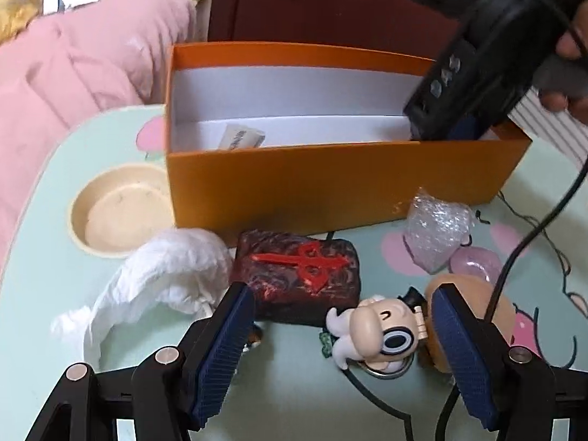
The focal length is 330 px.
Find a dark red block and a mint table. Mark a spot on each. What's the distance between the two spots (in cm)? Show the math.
Dark red block: at (297, 277), depth: about 13.8 cm
Mint table: at (289, 409), depth: about 12.0 cm
Offset across the image: about 5.6 cm
Depth offset = 13.8 - 12.0 = 1.8 cm
Distance = sqrt(offset across the image^2 + depth offset^2) = sqrt(5.6^2 + 1.8^2) = 5.9 cm
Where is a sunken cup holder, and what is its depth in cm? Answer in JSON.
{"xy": [119, 210], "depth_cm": 18.3}
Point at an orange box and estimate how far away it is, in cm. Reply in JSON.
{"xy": [343, 177], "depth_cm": 15.8}
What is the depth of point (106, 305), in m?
0.098
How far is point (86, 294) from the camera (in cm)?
12.8
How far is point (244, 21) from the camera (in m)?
0.788
